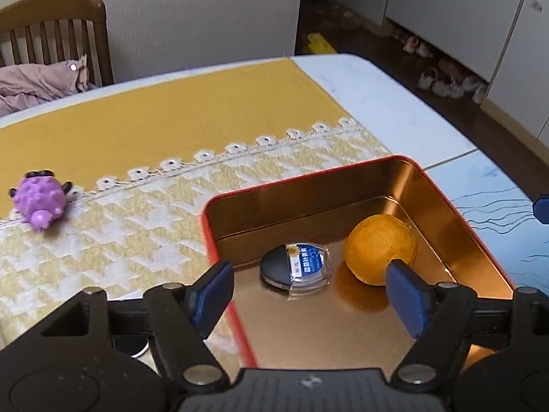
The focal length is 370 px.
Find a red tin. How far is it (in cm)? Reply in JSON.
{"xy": [444, 235], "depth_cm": 28.9}
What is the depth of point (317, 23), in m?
2.57
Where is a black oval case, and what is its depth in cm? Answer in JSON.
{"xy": [295, 266], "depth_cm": 26.4}
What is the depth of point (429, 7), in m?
2.09
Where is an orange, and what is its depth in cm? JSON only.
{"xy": [380, 249], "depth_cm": 25.0}
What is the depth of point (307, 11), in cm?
268.1
